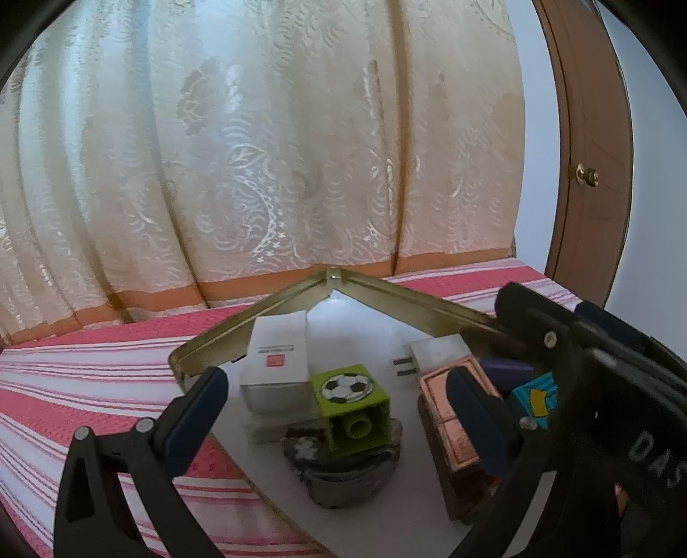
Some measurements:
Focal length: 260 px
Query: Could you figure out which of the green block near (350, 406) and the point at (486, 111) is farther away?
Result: point at (486, 111)
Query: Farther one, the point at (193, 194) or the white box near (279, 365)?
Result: point at (193, 194)
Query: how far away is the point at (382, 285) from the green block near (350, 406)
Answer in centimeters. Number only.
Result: 16.1
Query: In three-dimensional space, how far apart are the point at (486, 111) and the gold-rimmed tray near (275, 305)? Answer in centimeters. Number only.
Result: 37.4
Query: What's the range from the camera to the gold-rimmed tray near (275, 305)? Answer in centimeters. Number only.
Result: 24.8
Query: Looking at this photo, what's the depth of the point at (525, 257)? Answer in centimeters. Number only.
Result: 51.5
